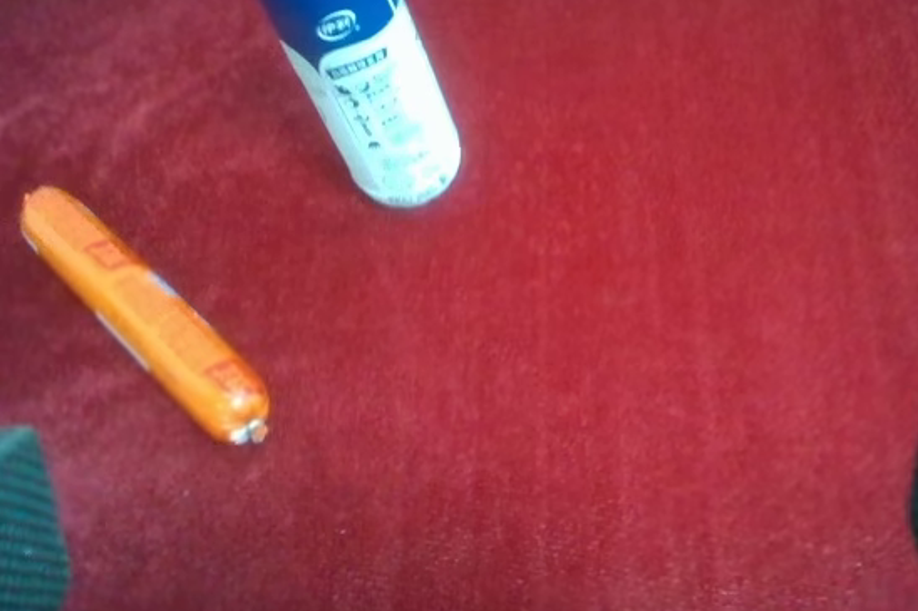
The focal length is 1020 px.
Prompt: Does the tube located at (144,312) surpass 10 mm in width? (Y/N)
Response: Y

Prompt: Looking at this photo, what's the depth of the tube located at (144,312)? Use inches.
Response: 16.7

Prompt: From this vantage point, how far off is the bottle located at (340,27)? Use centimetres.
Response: 37.1

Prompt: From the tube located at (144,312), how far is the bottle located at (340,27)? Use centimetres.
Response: 15.0

